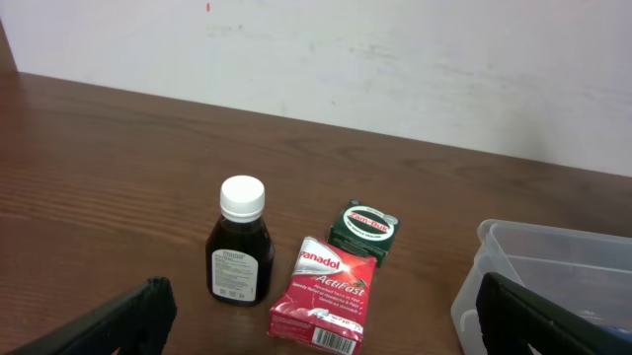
**Next target the red Panadol packet: what gripper-frame move gets the fingertips there (m)?**
0.001 m to the right, 0.120 m down and 0.098 m forward from the fingertips.

**In 3D, how far are the fingertips from the box at pixel x=362, y=231 (m)?**
Something like 0.241 m.

